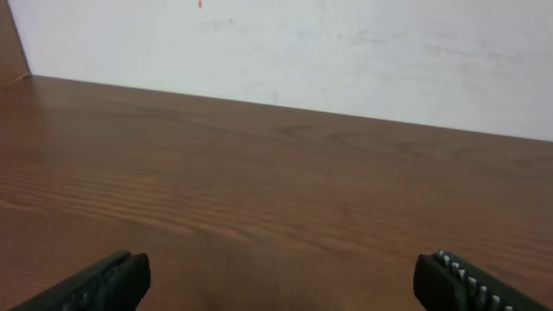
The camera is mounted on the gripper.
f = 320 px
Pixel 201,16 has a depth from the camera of 55.6 cm.
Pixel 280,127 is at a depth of 54.5 cm.
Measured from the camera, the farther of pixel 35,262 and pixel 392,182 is pixel 392,182.
